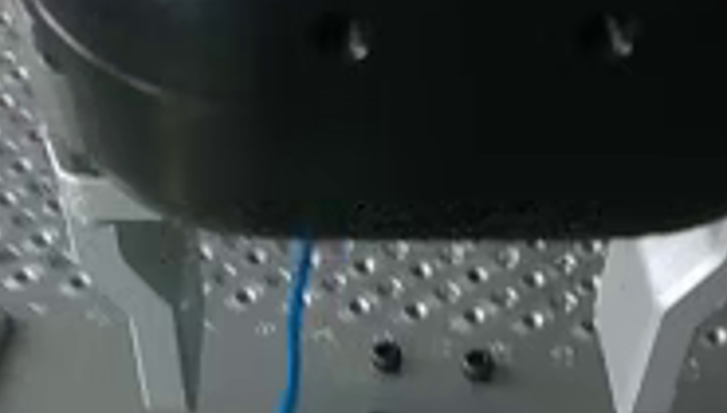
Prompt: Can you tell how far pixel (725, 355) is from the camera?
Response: Roughly 39.6 cm from the viewpoint.

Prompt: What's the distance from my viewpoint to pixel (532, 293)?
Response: Somewhere near 41.8 cm.

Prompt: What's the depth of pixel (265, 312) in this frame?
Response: Estimated at 40.9 cm.

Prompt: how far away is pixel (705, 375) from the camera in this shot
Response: 38.9 cm, roughly.

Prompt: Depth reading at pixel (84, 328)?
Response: Close to 40.3 cm.

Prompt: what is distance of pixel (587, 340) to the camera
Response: Somewhere near 40.1 cm.

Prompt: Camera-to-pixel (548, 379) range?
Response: Depth: 38.7 cm.

